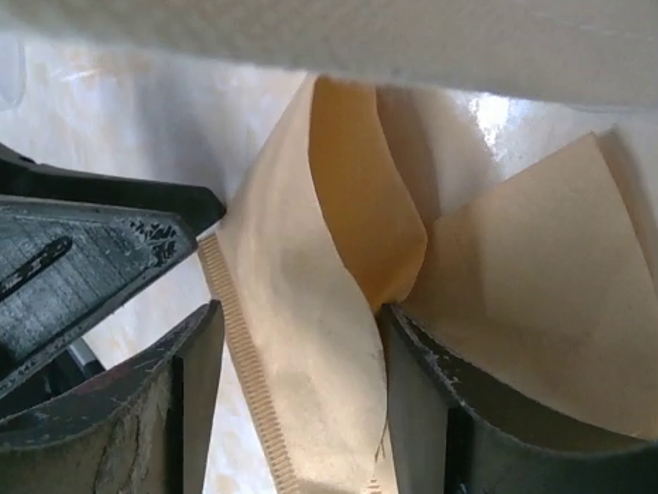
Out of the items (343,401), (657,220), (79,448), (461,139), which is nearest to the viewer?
(79,448)

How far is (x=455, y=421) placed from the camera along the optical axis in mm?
77

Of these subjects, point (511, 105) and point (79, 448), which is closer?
point (79, 448)

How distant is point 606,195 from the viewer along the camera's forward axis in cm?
10.6

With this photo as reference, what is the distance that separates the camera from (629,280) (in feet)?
0.350

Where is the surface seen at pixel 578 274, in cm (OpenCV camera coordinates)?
(5.1, 0.6, 11.4)

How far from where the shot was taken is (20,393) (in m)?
0.385

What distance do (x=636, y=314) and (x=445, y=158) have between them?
52mm

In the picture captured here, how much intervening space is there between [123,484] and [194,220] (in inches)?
5.59

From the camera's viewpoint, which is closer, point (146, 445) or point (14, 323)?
point (146, 445)

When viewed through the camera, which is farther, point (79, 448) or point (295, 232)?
point (295, 232)

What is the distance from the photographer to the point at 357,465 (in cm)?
15.4

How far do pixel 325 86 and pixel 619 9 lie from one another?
0.247 feet

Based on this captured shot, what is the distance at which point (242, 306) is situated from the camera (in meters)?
0.199

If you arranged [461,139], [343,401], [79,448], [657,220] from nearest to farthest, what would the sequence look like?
[79,448]
[657,220]
[461,139]
[343,401]

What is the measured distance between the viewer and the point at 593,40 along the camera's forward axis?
0.228ft

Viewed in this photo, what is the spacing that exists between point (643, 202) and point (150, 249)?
0.124 meters

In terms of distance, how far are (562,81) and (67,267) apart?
0.140 m

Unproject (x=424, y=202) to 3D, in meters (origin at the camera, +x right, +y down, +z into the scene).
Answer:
(0.024, -0.011, 0.138)

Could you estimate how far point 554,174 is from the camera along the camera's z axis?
113mm

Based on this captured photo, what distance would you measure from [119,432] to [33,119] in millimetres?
337

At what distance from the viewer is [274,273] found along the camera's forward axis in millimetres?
162

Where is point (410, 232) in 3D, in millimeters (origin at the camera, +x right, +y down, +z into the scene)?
(20, -4, 137)
